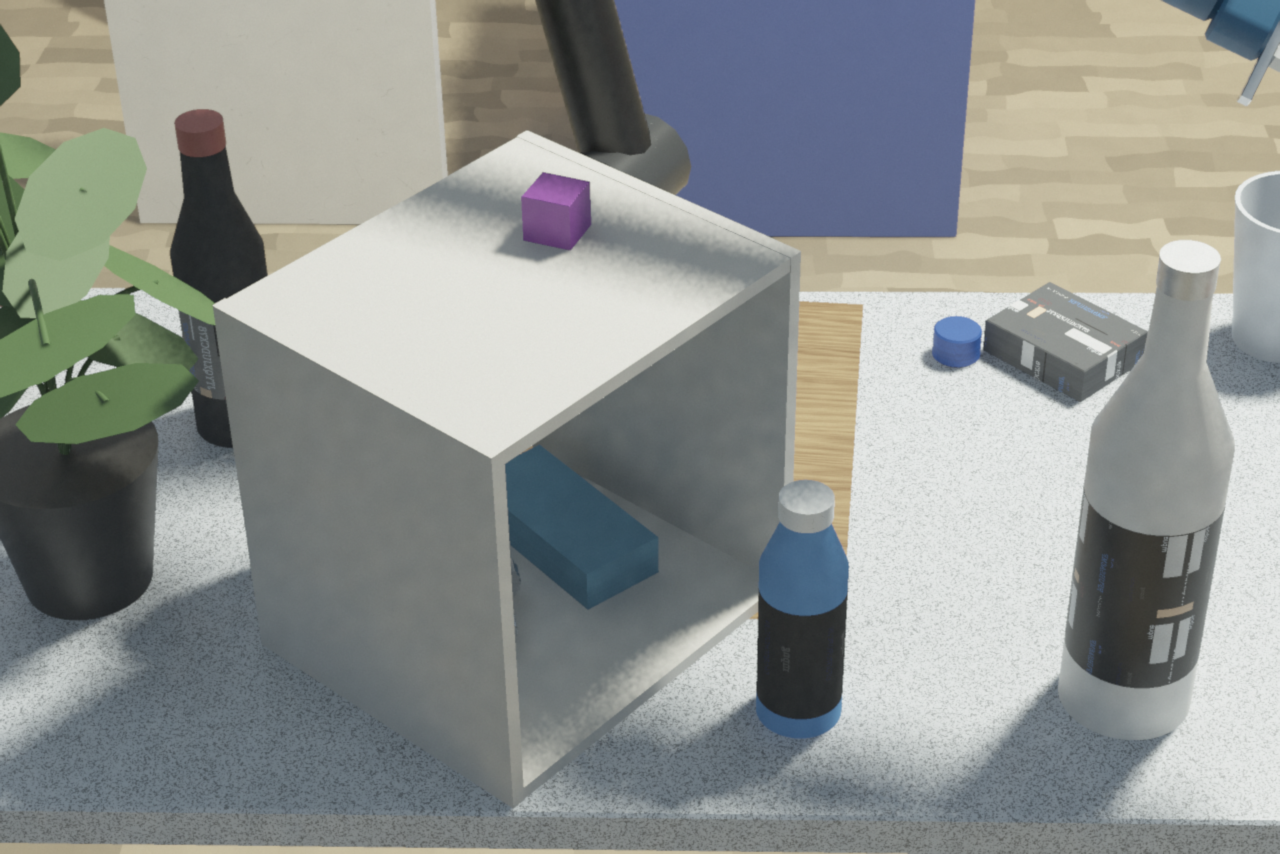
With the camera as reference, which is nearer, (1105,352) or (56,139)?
(1105,352)

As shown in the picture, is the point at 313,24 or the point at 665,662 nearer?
the point at 665,662

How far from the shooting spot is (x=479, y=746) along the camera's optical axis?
50.96 inches

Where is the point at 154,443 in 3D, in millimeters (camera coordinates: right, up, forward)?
(-290, -10, 1407)

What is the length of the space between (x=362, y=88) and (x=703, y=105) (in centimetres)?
45.3

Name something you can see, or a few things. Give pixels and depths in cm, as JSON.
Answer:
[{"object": "bottle", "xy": [1150, 520], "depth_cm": 124.4}, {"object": "cylinder", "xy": [957, 341], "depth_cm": 161.9}]

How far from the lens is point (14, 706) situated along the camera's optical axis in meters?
1.372

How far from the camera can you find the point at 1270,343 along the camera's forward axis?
1622 millimetres

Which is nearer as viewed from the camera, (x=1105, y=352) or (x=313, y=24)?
(x=1105, y=352)

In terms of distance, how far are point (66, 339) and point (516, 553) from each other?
1.297 feet

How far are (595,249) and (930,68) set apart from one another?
1832 millimetres

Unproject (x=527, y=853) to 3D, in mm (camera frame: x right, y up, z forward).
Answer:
(-111, -419, 2319)

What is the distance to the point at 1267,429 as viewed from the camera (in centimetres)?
157.1

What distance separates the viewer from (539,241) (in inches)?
51.60

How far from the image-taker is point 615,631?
1.404 metres

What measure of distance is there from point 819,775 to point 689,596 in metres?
0.160

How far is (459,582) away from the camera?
1.229 metres

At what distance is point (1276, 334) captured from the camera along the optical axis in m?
1.616
